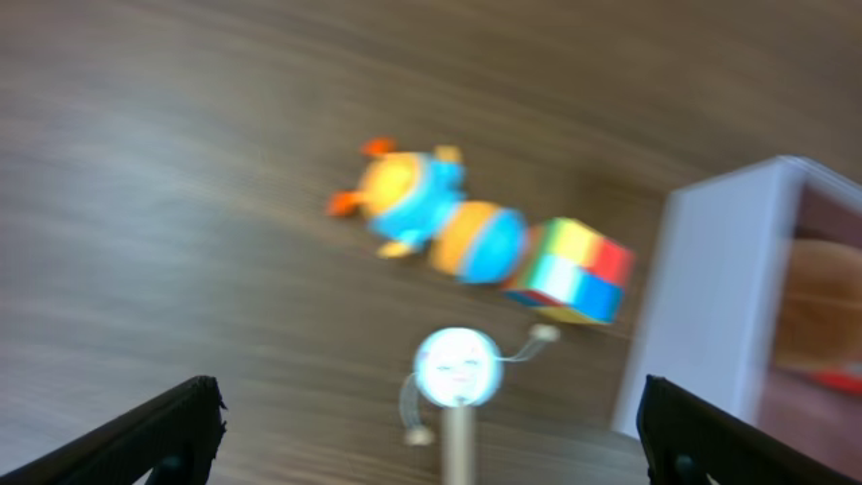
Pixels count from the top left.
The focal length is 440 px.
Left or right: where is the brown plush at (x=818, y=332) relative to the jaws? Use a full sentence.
With respect to the fingers, the brown plush at (x=818, y=332) is located on the right.
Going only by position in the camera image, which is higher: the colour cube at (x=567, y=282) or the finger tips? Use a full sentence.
The colour cube at (x=567, y=282) is higher in the camera image.
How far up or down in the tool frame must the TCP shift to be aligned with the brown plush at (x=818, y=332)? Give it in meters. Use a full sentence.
In the gripper's own frame, the vertical correction needed to align with the brown plush at (x=818, y=332) is 0.093 meters down.
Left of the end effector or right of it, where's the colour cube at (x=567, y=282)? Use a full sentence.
In the photo, the colour cube at (x=567, y=282) is found to the right of the gripper.
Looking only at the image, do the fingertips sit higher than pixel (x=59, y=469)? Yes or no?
Yes.
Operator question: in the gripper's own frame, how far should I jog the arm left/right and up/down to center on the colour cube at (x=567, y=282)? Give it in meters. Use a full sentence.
To line the gripper up with the colour cube at (x=567, y=282) in its own frame, it should move 0.081 meters to the right and 0.063 meters down.
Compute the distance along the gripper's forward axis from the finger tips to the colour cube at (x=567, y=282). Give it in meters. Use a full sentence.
The axial distance from the jaws to the colour cube at (x=567, y=282) is 0.153 meters.
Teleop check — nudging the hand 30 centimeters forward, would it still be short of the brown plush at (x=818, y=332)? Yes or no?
no
